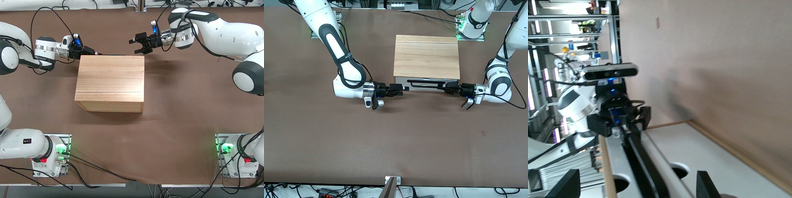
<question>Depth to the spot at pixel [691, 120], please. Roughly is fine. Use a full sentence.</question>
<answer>The spot at pixel [691, 120] lies at roughly 18 in from the camera.</answer>
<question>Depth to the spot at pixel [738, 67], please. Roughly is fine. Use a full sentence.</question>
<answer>The spot at pixel [738, 67] lies at roughly 11 in from the camera.</answer>
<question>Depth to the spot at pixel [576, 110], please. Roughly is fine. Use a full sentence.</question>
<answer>The spot at pixel [576, 110] lies at roughly 20 in from the camera.</answer>
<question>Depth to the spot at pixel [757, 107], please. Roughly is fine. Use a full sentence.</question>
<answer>The spot at pixel [757, 107] lies at roughly 10 in from the camera.</answer>
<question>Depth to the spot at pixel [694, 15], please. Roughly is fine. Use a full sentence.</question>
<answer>The spot at pixel [694, 15] lies at roughly 15 in from the camera.</answer>
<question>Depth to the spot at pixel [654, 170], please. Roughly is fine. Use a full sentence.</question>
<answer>The spot at pixel [654, 170] lies at roughly 8 in from the camera.</answer>
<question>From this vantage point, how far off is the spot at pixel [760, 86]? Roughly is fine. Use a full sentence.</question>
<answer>The range from the camera to the spot at pixel [760, 86] is 10 in.</answer>
